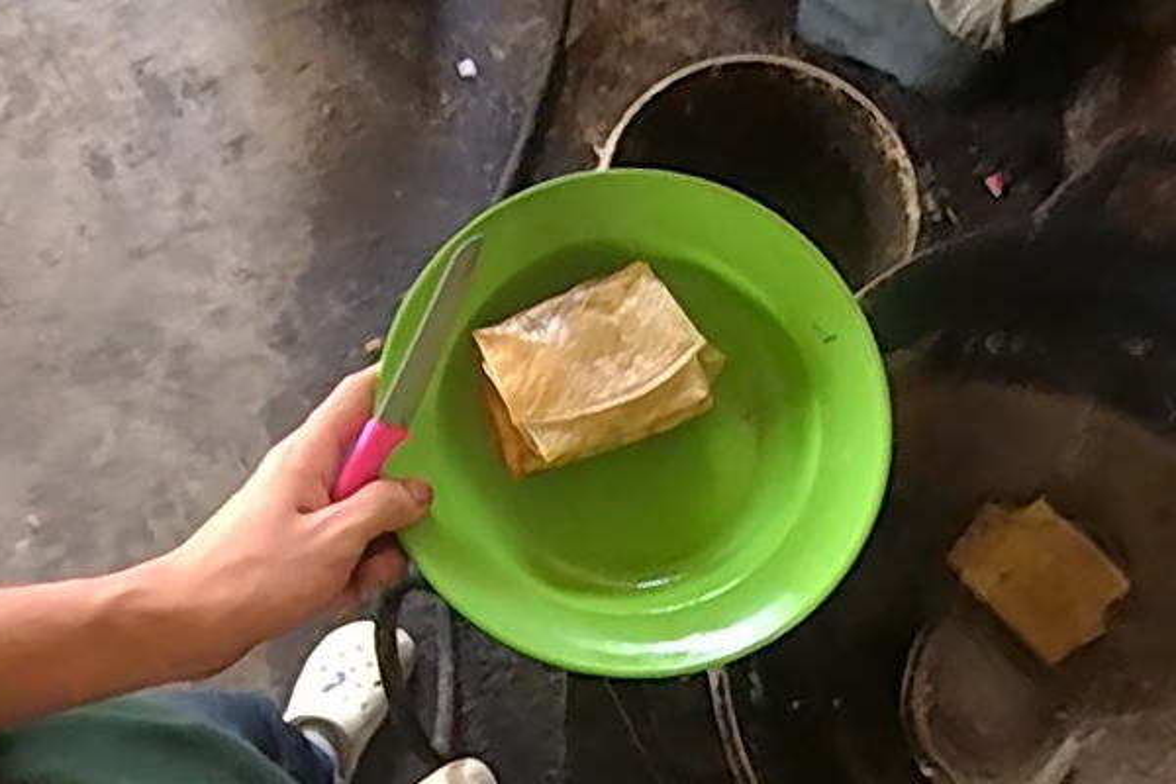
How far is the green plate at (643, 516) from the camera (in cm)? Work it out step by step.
Edges: (377, 389), (890, 389)
True span ≈ 22.4 cm
Apparent span = 890 - 377 = 513 px
Focal length ≈ 1120 px
Distance from the camera = focal length × true span / apparent span = 1120 × 22.4 / 513 = 48.9 cm
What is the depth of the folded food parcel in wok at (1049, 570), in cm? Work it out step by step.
Edges: (978, 513), (1103, 633)
True span ≈ 11.4 cm
Apparent span = √((1103 - 978)² + (633 - 513)²) = 173 px
Distance from the camera = focal length × true span / apparent span = 1120 × 11.4 / 173 = 73.8 cm
